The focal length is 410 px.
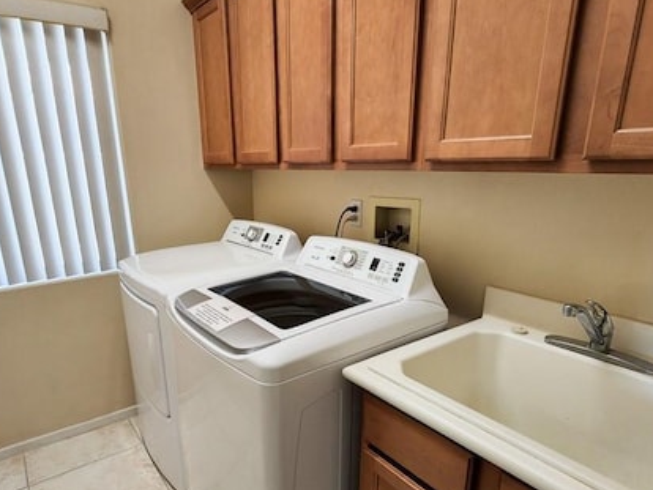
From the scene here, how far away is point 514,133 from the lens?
3.22 feet

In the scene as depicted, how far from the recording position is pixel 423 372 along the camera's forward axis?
1132 millimetres

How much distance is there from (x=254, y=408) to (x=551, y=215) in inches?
39.9

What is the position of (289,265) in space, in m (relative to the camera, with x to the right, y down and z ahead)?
(-0.17, 0.10, 1.78)

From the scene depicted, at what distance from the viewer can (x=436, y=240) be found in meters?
1.58

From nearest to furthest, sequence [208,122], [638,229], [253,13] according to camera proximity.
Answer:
1. [638,229]
2. [253,13]
3. [208,122]

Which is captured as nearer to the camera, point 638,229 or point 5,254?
point 638,229

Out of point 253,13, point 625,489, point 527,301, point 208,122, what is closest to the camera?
point 625,489

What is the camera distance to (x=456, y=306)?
5.06ft

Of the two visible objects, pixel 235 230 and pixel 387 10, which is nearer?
pixel 387 10

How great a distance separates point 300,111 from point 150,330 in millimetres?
1034

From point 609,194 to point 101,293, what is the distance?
2204 mm

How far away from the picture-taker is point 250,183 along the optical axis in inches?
101

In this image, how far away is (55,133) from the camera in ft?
6.41

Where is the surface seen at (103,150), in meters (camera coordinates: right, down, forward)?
(-1.13, -0.47, 2.07)

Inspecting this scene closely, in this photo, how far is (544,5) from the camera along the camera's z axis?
3.00 ft

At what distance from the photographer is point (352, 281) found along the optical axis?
59.4 inches

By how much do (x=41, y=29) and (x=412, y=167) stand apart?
1.80 metres

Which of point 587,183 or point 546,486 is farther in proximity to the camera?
point 587,183

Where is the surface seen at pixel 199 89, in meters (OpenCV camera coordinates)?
(-0.68, -0.81, 2.25)

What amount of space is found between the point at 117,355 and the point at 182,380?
109cm

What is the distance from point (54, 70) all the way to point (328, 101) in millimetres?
1386

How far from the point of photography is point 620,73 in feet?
2.71
